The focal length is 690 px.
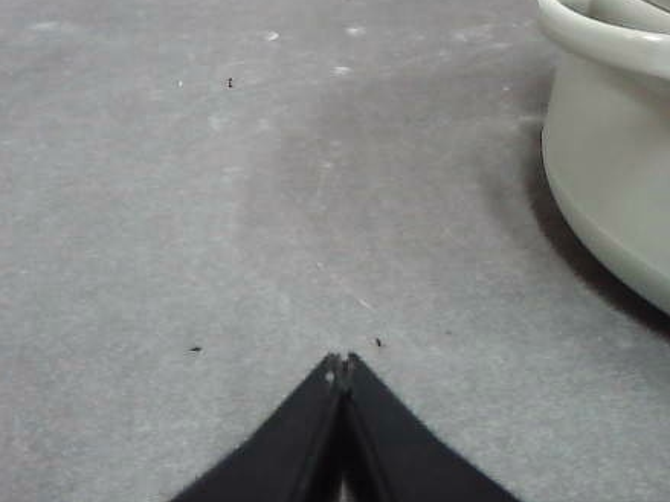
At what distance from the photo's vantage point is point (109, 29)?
54.2 centimetres

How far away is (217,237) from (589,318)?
168mm

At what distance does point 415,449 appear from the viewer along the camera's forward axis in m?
0.092

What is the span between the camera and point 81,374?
262 mm

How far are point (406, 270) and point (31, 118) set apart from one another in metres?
0.264

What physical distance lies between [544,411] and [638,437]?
0.031 meters

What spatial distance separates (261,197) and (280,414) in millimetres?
255

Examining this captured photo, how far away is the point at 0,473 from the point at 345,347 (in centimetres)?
12.5

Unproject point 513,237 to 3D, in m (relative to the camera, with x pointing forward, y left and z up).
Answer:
(0.321, -0.083, 0.006)

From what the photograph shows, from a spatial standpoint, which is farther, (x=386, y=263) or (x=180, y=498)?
(x=386, y=263)

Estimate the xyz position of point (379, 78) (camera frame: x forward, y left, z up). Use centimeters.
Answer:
(46.0, -3.0, 11.5)

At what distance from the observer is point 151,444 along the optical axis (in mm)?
237

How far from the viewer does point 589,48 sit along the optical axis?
20.9cm

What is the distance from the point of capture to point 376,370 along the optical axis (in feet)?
0.853

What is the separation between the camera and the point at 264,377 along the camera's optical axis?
0.258 metres

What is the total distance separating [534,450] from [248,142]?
24.0 centimetres

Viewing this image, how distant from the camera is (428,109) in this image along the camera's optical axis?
1.391ft

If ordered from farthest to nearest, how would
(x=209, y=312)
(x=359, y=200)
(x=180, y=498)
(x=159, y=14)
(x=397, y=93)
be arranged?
(x=159, y=14) → (x=397, y=93) → (x=359, y=200) → (x=209, y=312) → (x=180, y=498)

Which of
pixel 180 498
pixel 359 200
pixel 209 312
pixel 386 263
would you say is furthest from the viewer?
pixel 359 200

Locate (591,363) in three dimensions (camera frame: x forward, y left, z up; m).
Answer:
(0.259, -0.095, -0.042)

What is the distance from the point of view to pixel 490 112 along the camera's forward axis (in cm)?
41.8

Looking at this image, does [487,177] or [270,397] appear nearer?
[270,397]

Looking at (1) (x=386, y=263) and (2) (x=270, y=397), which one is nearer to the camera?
(2) (x=270, y=397)
